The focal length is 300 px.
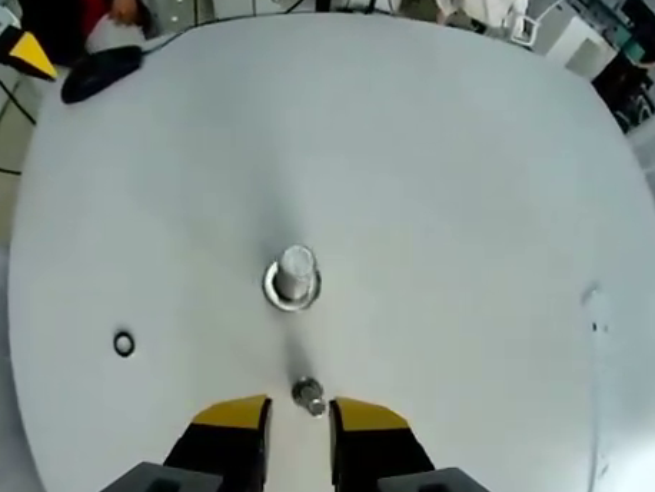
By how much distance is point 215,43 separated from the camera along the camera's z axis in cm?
27.7

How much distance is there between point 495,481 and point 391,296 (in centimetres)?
20.0

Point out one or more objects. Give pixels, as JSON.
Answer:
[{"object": "small bolt", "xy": [308, 395]}]

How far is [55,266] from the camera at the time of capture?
174 millimetres

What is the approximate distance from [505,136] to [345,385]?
0.320m

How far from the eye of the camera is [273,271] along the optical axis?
18.6 cm

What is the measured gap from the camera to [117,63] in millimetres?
229

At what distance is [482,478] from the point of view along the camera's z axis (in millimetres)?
175

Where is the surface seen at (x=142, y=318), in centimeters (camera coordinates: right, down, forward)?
(-12.6, 4.9, 17.6)

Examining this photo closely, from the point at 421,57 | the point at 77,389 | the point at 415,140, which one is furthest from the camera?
the point at 421,57

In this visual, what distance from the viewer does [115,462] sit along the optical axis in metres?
0.135

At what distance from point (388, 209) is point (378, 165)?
0.135 feet

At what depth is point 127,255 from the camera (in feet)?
0.618

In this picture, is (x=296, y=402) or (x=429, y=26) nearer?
(x=296, y=402)

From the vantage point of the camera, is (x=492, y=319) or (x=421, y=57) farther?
(x=421, y=57)

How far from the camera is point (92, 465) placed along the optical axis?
5.08 inches

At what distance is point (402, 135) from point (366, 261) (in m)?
0.130

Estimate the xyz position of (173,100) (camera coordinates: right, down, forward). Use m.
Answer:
(-0.141, -0.143, 0.240)
